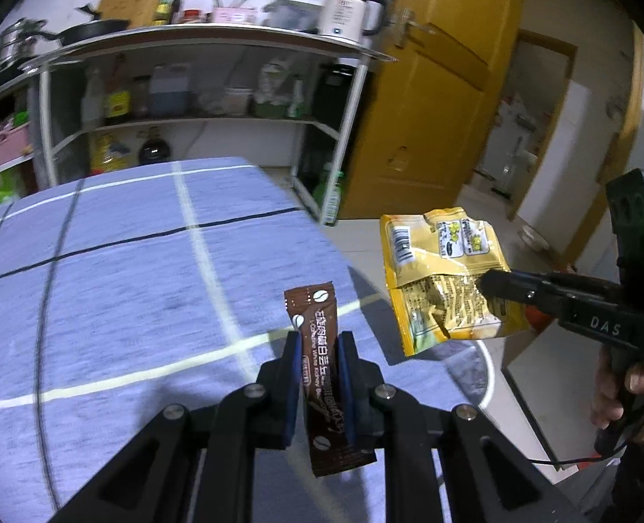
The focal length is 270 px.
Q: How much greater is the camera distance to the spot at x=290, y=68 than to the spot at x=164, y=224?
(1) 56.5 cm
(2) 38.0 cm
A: 1
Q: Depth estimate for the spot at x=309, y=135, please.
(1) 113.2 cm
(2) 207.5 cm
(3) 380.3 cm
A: 1
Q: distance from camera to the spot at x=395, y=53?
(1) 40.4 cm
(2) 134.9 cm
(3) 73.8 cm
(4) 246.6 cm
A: 3
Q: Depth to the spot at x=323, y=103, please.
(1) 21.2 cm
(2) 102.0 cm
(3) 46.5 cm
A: 2
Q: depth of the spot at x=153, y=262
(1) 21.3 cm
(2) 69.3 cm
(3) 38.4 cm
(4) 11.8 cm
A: 1
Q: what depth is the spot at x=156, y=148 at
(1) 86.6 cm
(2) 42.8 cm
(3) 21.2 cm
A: 1
